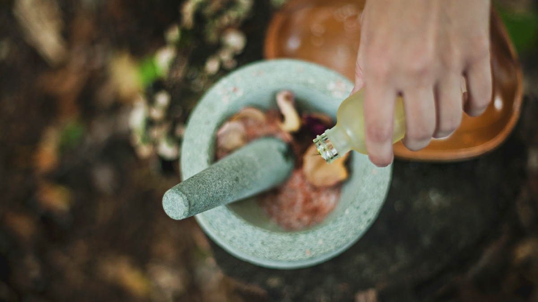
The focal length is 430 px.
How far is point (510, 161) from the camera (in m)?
0.403
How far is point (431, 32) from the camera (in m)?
0.226
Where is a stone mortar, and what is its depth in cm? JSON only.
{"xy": [246, 214], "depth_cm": 32.7}
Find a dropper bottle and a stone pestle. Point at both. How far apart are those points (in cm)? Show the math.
Dropper bottle: at (353, 129), depth ≈ 24.1 cm
Stone pestle: at (231, 179), depth ≈ 27.2 cm
Gap in the image plane ≈ 7.7 cm
Depth gap = 27.2 − 24.1 = 3.1 cm
Total distance = √(gap in the image plane² + depth gap²) = √(7.7² + 3.1²) = 8.3 cm
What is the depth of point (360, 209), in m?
0.303
